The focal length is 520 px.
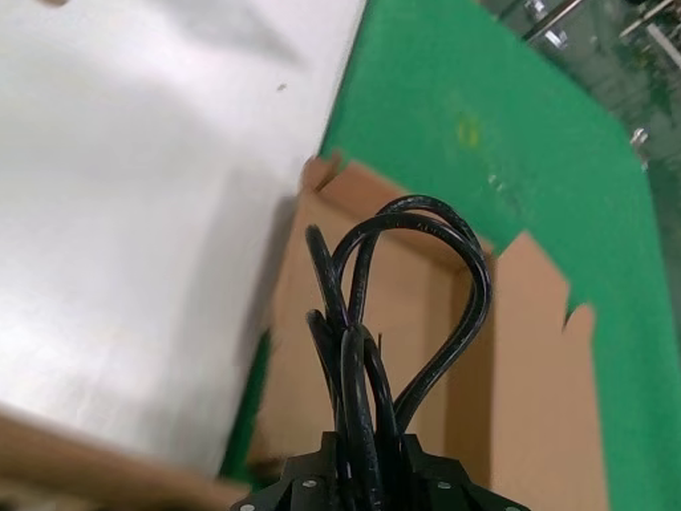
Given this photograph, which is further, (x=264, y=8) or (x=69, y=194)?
(x=264, y=8)

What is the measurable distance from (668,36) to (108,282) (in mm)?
5016

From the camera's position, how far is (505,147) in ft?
2.253

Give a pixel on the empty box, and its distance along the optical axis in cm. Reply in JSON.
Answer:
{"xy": [294, 381], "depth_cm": 35.4}

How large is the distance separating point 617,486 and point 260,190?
0.487m

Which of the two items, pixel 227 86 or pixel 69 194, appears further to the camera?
pixel 227 86

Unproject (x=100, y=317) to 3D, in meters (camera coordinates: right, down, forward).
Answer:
(-0.155, 0.040, 0.333)

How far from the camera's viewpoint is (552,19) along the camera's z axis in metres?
2.315

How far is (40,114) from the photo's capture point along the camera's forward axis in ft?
1.190

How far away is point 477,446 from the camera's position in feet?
1.364

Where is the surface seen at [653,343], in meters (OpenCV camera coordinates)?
(0.428, 0.120, 0.707)

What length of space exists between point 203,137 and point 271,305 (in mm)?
171

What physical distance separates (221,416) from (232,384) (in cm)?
2.4

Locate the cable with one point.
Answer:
(401, 290)

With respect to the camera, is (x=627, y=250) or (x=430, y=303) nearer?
(x=430, y=303)

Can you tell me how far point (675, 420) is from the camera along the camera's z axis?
0.656m

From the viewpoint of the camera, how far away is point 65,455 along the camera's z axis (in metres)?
0.249

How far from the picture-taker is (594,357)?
622 millimetres

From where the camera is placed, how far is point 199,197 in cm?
40.8
